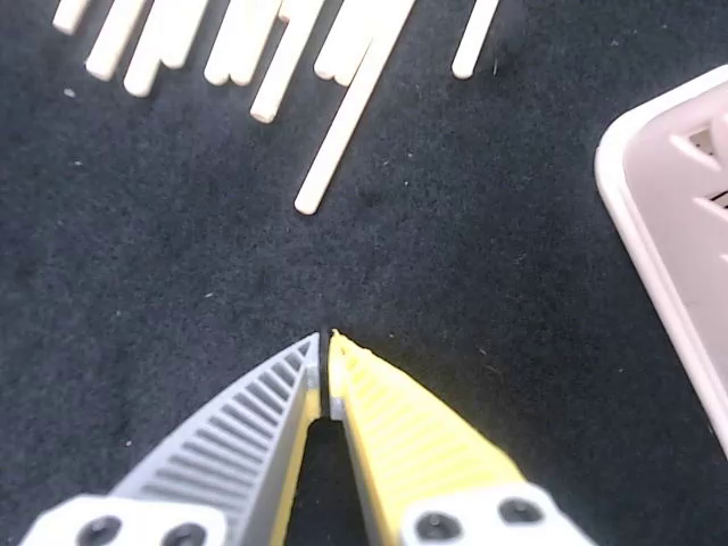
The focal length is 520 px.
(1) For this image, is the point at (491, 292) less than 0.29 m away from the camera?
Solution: yes
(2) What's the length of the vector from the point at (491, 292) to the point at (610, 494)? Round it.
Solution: 0.07 m
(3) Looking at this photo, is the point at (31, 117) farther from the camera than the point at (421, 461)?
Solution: yes
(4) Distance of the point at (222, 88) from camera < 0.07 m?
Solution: no
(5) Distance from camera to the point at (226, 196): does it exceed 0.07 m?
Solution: yes
